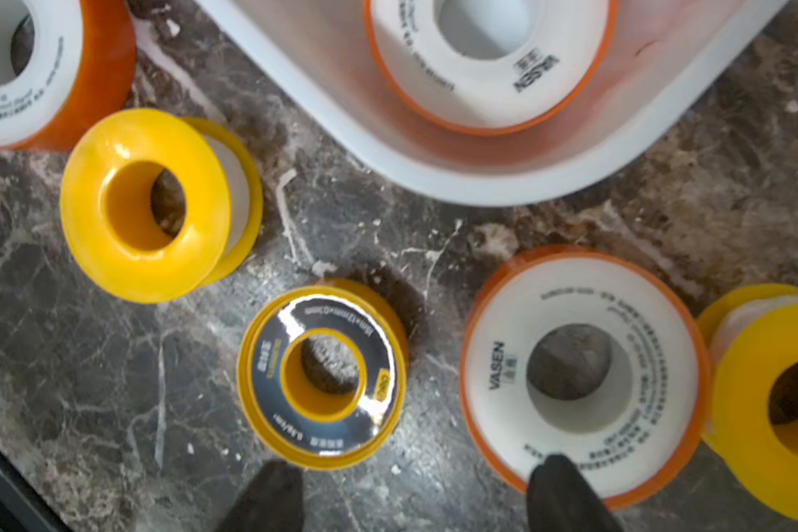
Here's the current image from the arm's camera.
1. To place a caption next to the yellow spool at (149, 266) inside the gap between the yellow spool and the gripper, should it sit to the right or left of the yellow spool?
right
2. Which way, left or right, would I slide the gripper in a photo edit to move it away from the yellow spool?
right
